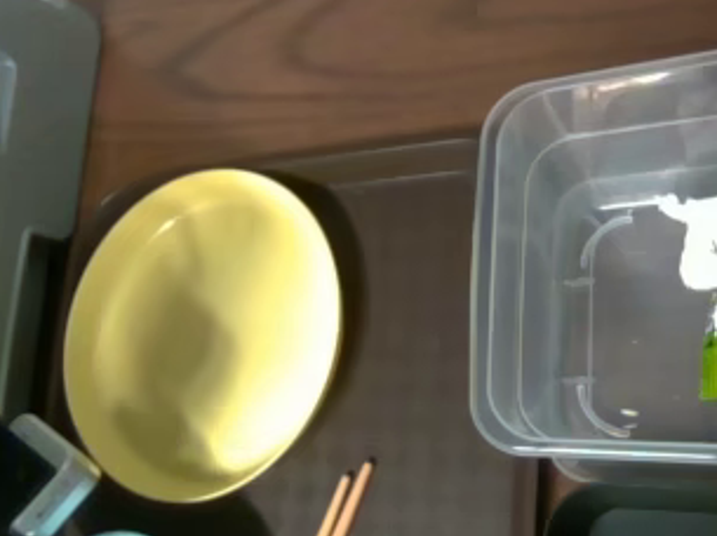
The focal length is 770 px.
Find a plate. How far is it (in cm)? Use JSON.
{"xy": [200, 346], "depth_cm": 43.5}
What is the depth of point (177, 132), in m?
0.479
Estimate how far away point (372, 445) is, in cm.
38.0
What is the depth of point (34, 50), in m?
0.477
